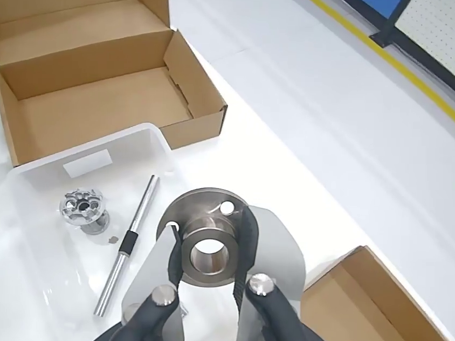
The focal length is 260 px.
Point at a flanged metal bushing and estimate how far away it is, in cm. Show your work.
Location: (207, 216)
Edge pixels: (191, 284), (205, 188)
Apparent span = √((205 - 191)² + (284 - 188)²) = 97 px
Real span ≈ 5.1 cm
Depth = focal length · real span / apparent span = 260 · 5.1 / 97 = 13.7 cm
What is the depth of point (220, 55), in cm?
121.3
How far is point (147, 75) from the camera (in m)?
0.506
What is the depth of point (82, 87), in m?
0.479
